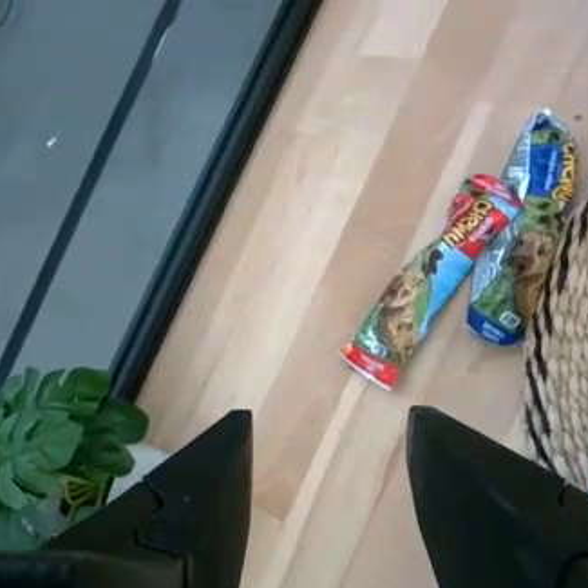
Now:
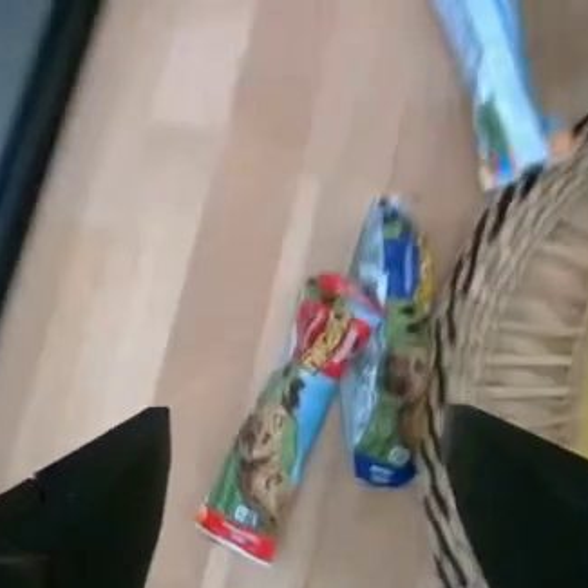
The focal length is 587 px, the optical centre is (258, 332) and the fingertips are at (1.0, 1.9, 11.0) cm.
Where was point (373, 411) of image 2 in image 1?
[493, 280]
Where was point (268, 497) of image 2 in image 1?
[398, 338]
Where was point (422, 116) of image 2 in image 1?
out of view
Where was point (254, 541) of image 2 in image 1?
[381, 370]
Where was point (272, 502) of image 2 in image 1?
[400, 342]
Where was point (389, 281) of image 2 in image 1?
[531, 181]
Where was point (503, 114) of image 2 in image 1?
out of view
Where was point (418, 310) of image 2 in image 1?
[553, 206]
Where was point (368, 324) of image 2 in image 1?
[505, 214]
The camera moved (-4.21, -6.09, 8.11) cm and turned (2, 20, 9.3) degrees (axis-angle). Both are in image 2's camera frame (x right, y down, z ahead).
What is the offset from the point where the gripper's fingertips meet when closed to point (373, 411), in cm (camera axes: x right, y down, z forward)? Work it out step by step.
In image 1: (493, 280)
Lens distortion: small
Without the rotation = (493, 280) rotated by (-2, -20, -9.3) degrees = (268, 285)
Shift in y = 285 − 411 = -126 px
Pixels from centre = 285 − 332 = -47 px
Depth = (focal length × move down − pixels from centre × move ahead) / shift = (587 × (-6.09) − (-47) × 8.11) / (-126) = (-3574.83 − (-381.17)) / (-126) = -3193.66 / (-126) = 25.3 cm
Right of the camera = (x − centre x) × depth / focal length = (373 − 258) × 25.3 / 587 = 5.0 cm
Down from the camera = (y − centre y) × depth / focal length = (411 − 332) × 25.3 / 587 = 3.4 cm
Offset = (right, down, depth) − fingertips = (5.0, 3.4, 25.3) − (1.0, 1.9, 11.0) = (4.0, 1.5, 14.3) cm
Between the fingers? no
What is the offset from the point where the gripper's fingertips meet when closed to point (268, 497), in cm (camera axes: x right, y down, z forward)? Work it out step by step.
In image 1: (398, 338)
Lens distortion: small
Without the rotation = (398, 338) rotated by (-2, -20, -9.3) degrees = (192, 353)
Shift in y = 353 − 497 = -144 px
Pixels from centre = 353 − 332 = 21 px
Depth = (focal length × move down − pixels from centre × move ahead) / shift = (587 × (-6.09) − 21 × 8.11) / (-144) = (-3574.83 − 170.31) / (-144) = -3745.14 / (-144) = 26.0 cm
Right of the camera = (x − centre x) × depth / focal length = (268 − 258) × 26.0 / 587 = 0.4 cm
Down from the camera = (y − centre y) × depth / focal length = (497 − 332) × 26.0 / 587 = 7.3 cm
Offset = (right, down, depth) − fingertips = (0.4, 7.3, 26.0) − (1.0, 1.9, 11.0) = (-0.6, 5.4, 15.0) cm
Between the fingers? no
